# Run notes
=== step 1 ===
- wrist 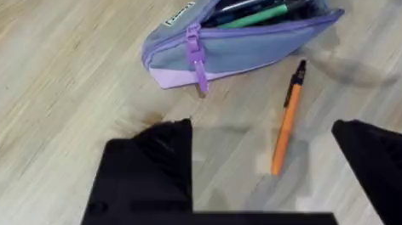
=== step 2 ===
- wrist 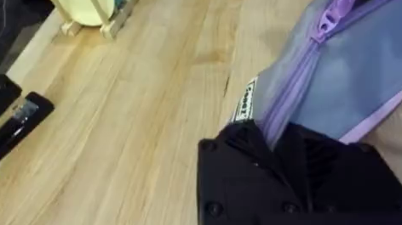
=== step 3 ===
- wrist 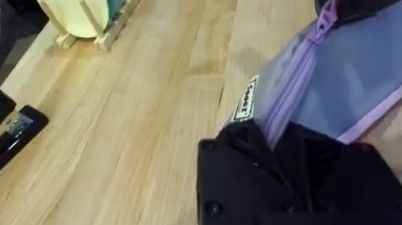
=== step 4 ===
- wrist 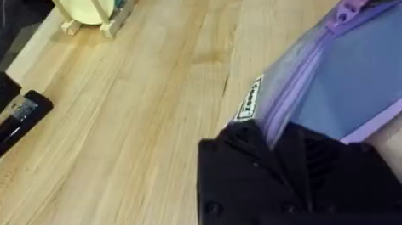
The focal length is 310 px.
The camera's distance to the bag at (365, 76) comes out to 0.220 m.
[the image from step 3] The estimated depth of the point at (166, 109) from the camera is 0.339 m.
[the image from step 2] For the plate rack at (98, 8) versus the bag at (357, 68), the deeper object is the plate rack.
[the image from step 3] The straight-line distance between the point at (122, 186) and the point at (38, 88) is 0.210 m.
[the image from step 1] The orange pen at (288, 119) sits 0.380 m from the camera.
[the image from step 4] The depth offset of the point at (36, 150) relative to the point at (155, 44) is -0.067 m.
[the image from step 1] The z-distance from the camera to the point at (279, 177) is 0.376 m.
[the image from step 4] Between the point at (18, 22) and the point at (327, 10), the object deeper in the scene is the point at (18, 22).
